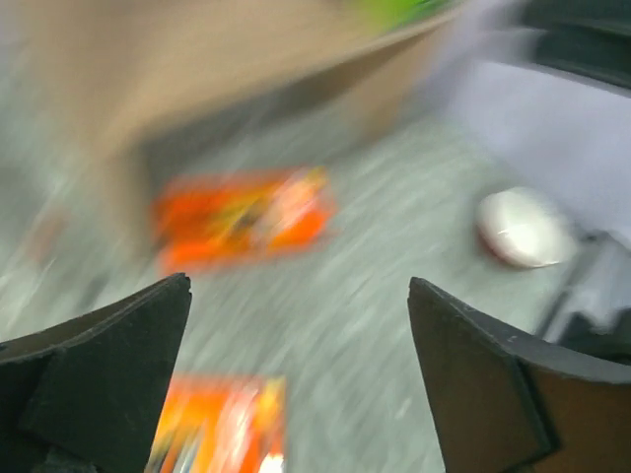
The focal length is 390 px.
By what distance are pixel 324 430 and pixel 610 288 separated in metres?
0.49

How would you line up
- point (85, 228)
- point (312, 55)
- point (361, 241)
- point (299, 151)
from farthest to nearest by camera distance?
1. point (299, 151)
2. point (361, 241)
3. point (85, 228)
4. point (312, 55)

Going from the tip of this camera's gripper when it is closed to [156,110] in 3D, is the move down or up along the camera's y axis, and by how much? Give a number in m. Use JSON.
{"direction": "up", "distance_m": 0.104}

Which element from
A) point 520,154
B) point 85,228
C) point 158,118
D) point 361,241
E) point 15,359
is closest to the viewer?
point 15,359

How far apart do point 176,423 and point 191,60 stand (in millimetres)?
304

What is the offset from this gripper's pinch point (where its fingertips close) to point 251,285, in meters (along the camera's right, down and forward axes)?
(-0.065, 0.035, 0.291)

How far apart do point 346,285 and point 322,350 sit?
8.5 centimetres

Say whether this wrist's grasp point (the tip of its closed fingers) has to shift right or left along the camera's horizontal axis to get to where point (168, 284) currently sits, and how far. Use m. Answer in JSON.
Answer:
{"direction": "left", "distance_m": 0.043}

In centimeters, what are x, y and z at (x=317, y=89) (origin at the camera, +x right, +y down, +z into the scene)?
(0.6, -23.7, 60.9)

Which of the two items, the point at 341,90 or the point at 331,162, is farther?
the point at 341,90

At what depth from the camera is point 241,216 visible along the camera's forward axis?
45.0 centimetres

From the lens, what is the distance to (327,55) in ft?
1.08

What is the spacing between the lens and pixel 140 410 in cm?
10.8

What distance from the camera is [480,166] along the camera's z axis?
0.63 metres

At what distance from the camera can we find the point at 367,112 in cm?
59.1

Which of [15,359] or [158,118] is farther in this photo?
[158,118]

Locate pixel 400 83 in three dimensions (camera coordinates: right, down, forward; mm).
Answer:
(117, -211, 519)

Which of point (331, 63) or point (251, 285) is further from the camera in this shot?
point (251, 285)

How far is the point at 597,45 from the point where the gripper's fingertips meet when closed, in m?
0.19

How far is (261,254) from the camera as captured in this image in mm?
460

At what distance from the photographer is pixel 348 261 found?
19.16 inches

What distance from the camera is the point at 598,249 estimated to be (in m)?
0.61

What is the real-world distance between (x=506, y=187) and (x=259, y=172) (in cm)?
40.2

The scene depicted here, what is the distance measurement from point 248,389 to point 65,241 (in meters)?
0.25

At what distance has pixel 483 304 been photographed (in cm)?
51.0

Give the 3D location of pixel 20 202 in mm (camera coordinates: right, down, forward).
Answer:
(-318, -40, 413)

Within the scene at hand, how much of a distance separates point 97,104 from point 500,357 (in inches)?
10.80
